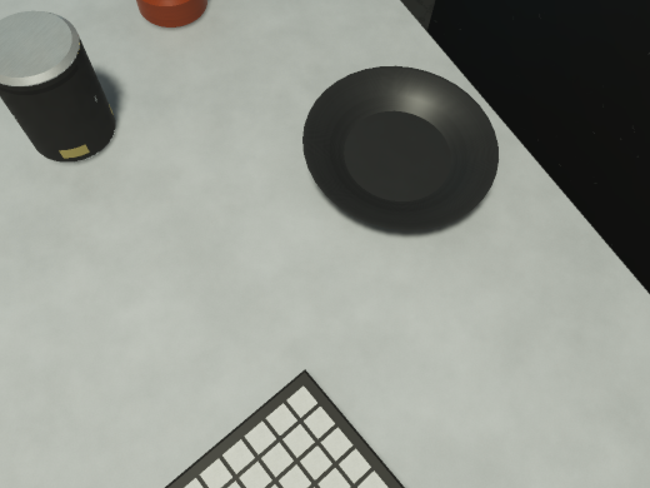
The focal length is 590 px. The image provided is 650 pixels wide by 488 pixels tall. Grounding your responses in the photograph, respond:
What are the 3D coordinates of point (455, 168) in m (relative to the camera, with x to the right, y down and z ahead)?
(0.118, -0.069, 0.534)

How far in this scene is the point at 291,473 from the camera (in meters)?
0.41

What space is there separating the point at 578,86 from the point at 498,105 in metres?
0.19

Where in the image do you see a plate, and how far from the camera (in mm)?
(400, 148), 543 mm

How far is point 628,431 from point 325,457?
0.757 ft

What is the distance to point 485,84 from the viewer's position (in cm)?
102.0

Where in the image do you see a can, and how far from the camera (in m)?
(48, 84), 0.435 m

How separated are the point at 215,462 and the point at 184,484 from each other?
0.03m

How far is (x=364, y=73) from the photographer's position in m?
0.56

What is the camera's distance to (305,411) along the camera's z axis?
0.43 metres

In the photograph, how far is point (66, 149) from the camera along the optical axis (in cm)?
50.3

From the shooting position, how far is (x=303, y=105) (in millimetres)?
564

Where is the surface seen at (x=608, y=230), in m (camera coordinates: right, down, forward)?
(0.439, -0.021, 0.914)

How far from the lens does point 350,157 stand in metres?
0.54

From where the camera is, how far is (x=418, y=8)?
1774mm
